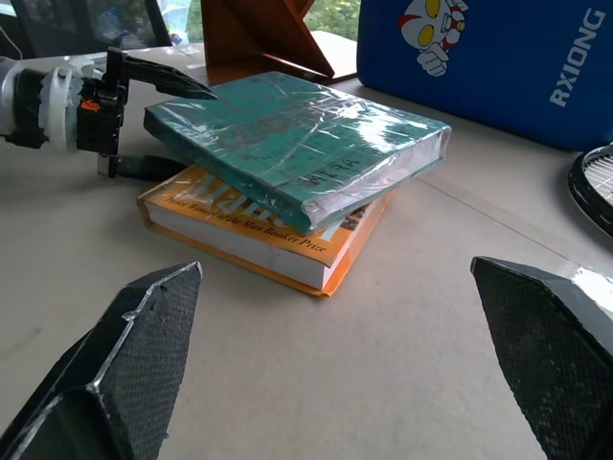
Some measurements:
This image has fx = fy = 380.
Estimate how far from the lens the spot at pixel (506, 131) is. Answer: 43.9 centimetres from the camera.
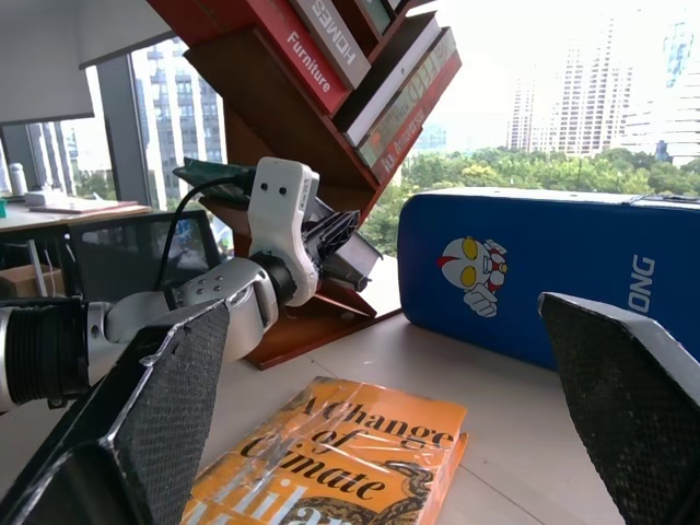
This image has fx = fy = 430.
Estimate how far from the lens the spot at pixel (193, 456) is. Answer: 7.8 centimetres from the camera.
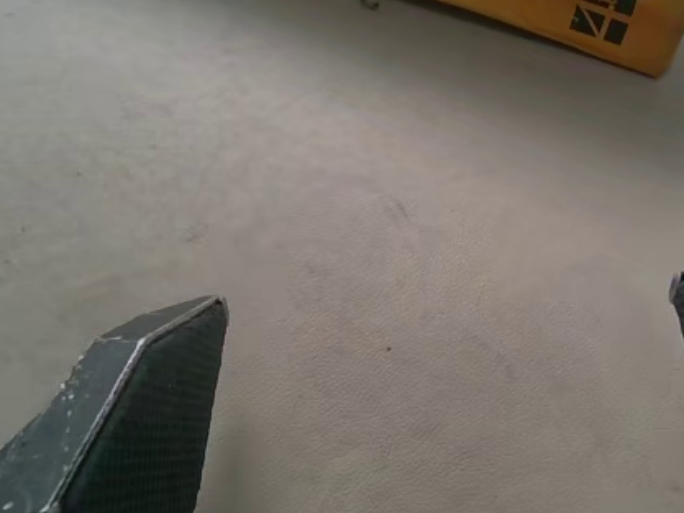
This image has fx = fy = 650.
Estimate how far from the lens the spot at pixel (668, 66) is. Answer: 15.1 centimetres from the camera.
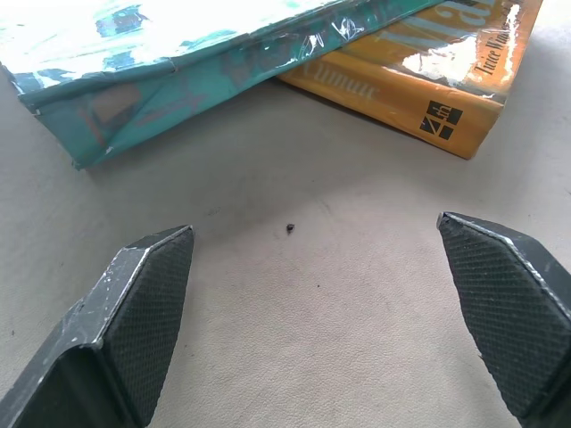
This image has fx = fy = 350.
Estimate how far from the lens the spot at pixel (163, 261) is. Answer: 8.0 centimetres from the camera.
